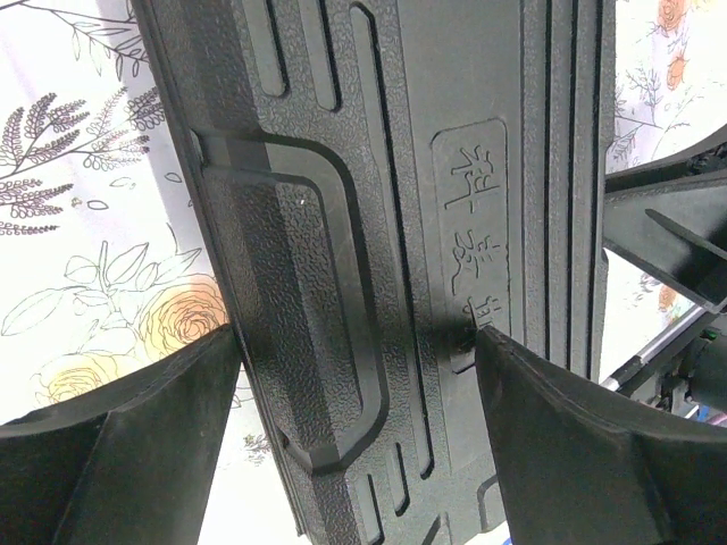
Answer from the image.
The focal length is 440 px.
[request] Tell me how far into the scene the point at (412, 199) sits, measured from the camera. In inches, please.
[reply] About 4.7 inches
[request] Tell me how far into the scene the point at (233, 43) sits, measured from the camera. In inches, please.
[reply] About 3.4 inches
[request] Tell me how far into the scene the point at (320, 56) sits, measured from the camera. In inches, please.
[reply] About 3.8 inches
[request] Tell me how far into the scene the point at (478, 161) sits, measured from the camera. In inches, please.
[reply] About 5.0 inches
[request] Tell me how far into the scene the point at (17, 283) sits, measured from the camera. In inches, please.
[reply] About 5.2 inches
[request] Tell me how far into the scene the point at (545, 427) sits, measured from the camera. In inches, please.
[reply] About 3.6 inches
